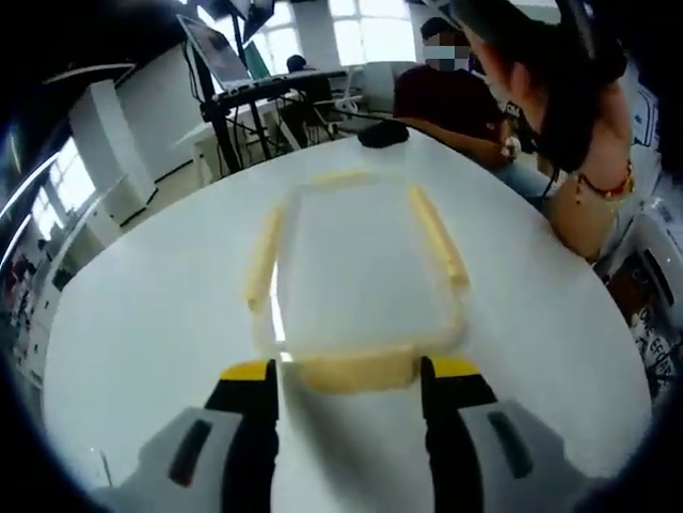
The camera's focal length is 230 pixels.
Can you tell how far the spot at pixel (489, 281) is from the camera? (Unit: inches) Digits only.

5.8

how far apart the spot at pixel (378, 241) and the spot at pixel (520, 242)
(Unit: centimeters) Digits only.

13.9

